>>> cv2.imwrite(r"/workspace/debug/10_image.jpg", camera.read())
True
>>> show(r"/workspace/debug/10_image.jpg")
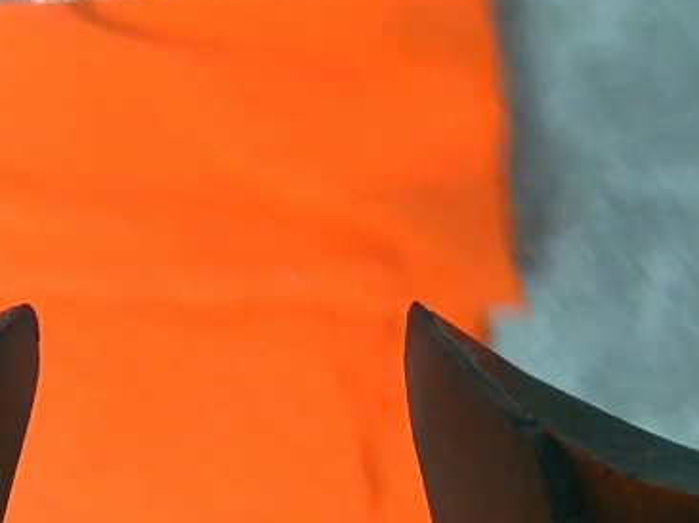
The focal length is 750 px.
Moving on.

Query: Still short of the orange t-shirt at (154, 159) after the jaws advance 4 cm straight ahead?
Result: Yes
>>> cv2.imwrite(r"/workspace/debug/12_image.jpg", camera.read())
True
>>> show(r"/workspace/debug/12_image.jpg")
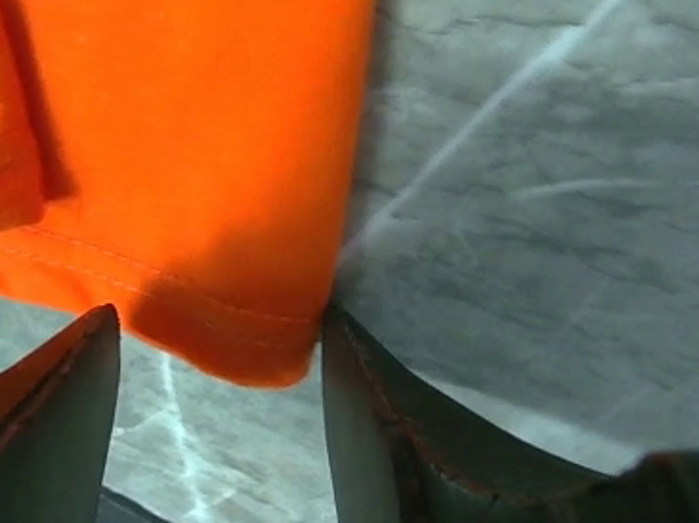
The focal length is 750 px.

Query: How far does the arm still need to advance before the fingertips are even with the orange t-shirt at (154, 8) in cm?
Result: 1.9 cm
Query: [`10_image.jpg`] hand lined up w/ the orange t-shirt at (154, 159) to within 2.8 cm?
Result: No
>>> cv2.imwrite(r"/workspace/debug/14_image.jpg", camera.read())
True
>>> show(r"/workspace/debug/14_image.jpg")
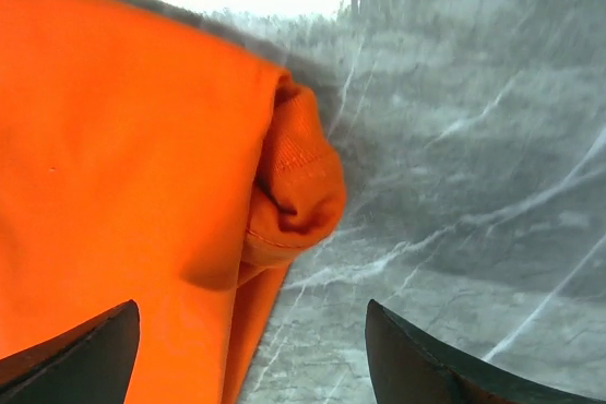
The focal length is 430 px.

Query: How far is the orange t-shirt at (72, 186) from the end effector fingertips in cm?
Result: 8.8 cm
